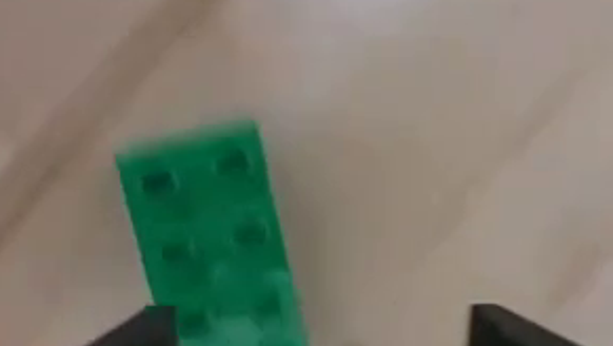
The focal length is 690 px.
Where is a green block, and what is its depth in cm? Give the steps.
Position in the image: (194, 174)
Edges: (151, 285), (286, 251)
Size in pixels = √((286 - 151)² + (285 - 251)²) = 139 px
True size ≈ 2.9 cm
Distance = focal length · true size / size in pixels = 690 · 2.9 / 139 = 14.4 cm
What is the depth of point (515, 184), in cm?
17.9
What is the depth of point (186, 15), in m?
0.163
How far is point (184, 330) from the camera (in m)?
0.142
